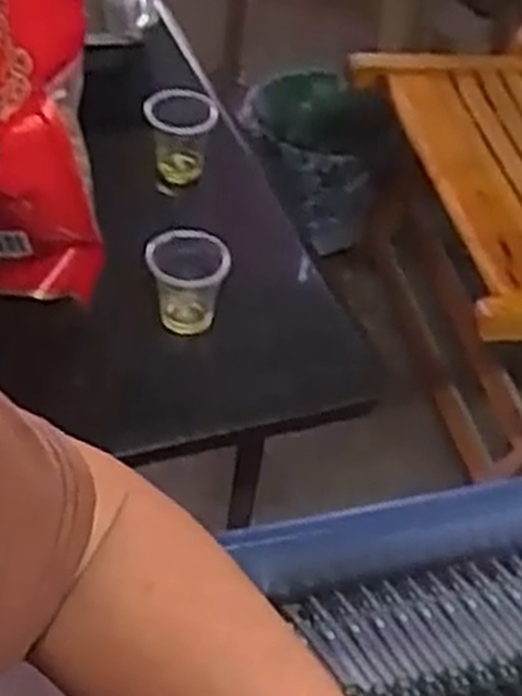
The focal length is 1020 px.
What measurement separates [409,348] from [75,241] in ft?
2.884

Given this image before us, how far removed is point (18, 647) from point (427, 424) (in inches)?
42.42

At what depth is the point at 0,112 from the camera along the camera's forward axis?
563 mm

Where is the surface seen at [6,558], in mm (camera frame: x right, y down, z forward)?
(-74, 61, 288)

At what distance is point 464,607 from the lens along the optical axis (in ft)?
1.903

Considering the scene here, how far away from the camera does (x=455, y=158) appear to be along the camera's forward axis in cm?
123.5

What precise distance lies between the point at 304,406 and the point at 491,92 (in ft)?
2.273

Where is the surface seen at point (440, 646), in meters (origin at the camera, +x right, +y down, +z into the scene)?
(0.100, 0.165, 0.550)

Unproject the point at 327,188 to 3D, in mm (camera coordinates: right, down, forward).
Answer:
(88, -207, 1408)

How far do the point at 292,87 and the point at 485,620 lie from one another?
42.12 inches

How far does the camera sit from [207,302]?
2.208 ft

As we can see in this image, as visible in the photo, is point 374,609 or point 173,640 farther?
point 374,609

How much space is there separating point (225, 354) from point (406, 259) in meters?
0.750

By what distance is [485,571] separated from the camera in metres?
0.607

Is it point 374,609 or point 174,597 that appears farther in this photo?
point 374,609

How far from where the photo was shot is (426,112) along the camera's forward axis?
1.261 meters

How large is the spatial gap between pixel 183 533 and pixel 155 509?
0.015 meters

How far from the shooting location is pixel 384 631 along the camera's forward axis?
0.561 meters

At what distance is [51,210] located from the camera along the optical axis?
632 mm

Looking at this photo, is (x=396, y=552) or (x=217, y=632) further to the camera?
(x=396, y=552)

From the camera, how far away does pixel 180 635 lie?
32.2 centimetres
